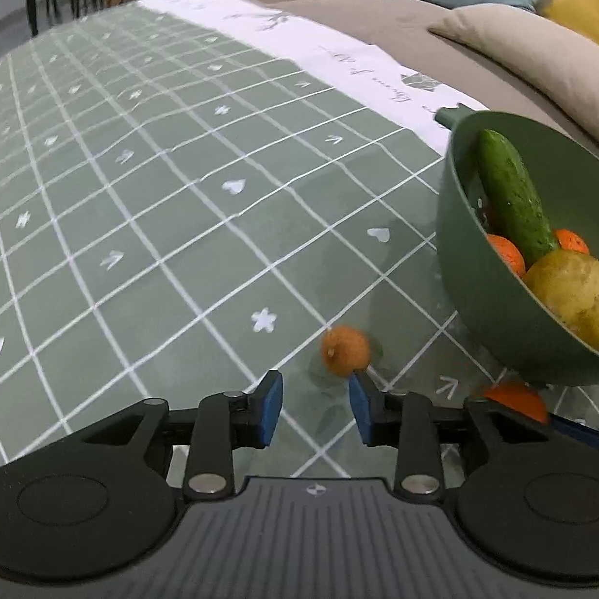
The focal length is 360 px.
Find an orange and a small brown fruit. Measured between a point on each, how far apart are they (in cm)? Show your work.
Orange: pixel (517, 398), depth ≈ 15.9 cm
Small brown fruit: pixel (344, 350), depth ≈ 17.0 cm
Offset across the image ≈ 9.3 cm
Depth offset = 17.0 - 15.9 = 1.1 cm
Total distance = √(offset across the image² + depth offset²) = √(9.3² + 1.1²) = 9.4 cm
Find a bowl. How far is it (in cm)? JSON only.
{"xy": [507, 327], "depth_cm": 15.2}
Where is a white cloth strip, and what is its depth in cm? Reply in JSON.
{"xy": [337, 60], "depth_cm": 37.8}
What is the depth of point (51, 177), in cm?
23.2
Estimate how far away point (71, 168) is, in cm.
23.9
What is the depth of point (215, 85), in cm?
31.7
